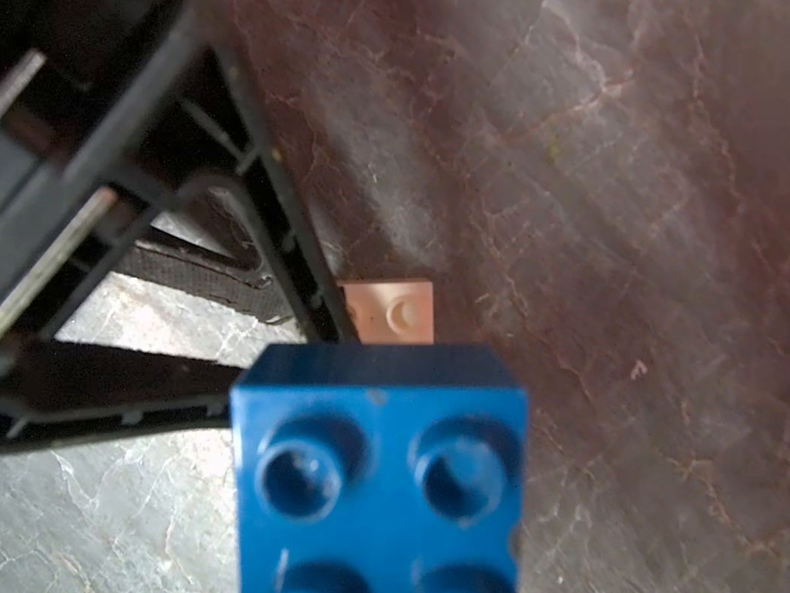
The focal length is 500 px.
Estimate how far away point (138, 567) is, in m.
0.164
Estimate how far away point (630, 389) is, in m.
0.153
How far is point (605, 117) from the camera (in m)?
0.147
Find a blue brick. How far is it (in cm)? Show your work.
Location: (380, 437)
Edge pixels: (239, 512), (520, 513)
Apparent span = √((520 − 239)² + (513 − 512)²) = 281 px
Actual span ≈ 3.2 cm
Depth = focal length × actual span ÷ apparent span = 500 × 3.2 ÷ 281 = 5.7 cm
